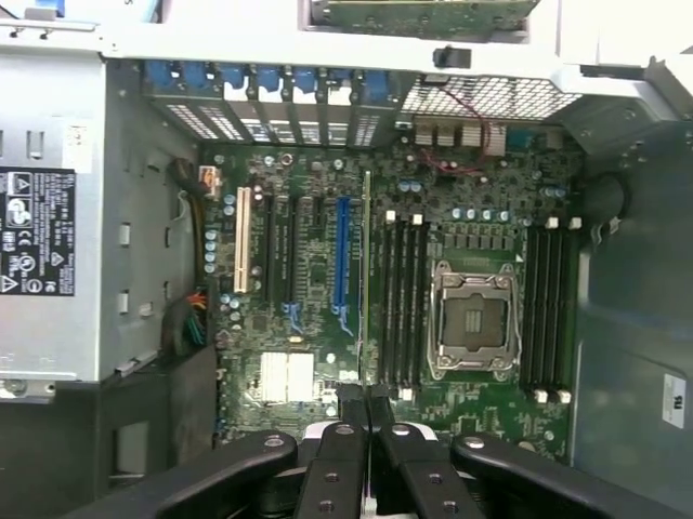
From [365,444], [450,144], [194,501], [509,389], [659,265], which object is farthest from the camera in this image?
[509,389]

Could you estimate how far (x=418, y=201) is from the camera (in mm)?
364

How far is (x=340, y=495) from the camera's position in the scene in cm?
7.7

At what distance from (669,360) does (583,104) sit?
17.4 centimetres

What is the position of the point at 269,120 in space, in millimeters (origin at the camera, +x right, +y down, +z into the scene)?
(-53, -99, 292)

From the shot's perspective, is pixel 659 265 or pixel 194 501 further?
pixel 659 265

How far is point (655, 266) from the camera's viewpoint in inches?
11.08

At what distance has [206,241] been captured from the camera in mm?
358

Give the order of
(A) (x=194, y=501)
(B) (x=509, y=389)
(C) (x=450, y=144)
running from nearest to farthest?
(A) (x=194, y=501) < (C) (x=450, y=144) < (B) (x=509, y=389)

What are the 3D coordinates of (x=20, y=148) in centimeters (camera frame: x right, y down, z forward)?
(-16.2, -5.8, 21.0)

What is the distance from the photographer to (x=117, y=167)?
227mm

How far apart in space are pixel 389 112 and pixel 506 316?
0.21 m

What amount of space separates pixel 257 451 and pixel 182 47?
195mm

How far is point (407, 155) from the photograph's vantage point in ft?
1.19

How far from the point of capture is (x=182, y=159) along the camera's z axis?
301 millimetres

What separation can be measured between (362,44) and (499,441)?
0.19 metres

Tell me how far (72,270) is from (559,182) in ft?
1.20

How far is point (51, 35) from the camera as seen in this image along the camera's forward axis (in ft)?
0.68

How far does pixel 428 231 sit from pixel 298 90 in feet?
0.54

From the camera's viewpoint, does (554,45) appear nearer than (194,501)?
No

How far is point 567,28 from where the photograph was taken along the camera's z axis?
38.3 centimetres

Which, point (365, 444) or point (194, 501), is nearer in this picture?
point (194, 501)

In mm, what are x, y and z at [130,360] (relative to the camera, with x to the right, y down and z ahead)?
(-127, 57, 249)
